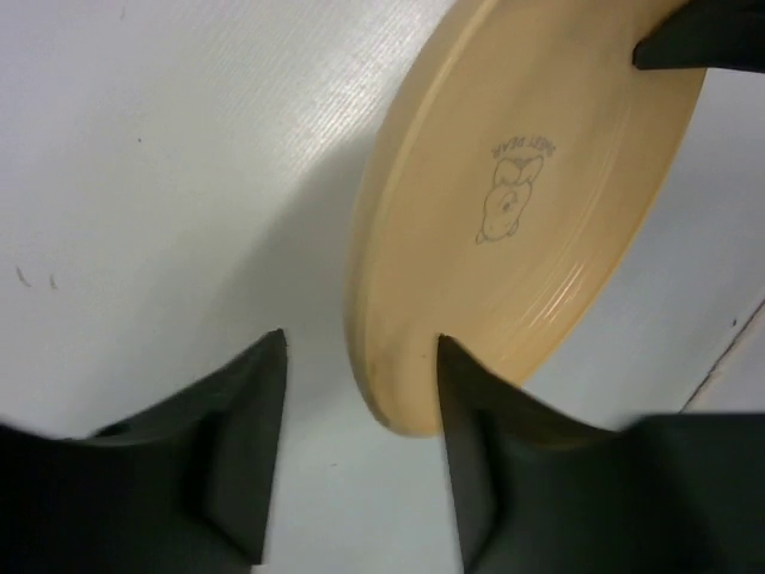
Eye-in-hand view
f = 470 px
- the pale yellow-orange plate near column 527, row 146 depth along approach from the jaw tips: 0.075 meters.
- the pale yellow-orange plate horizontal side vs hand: Right.
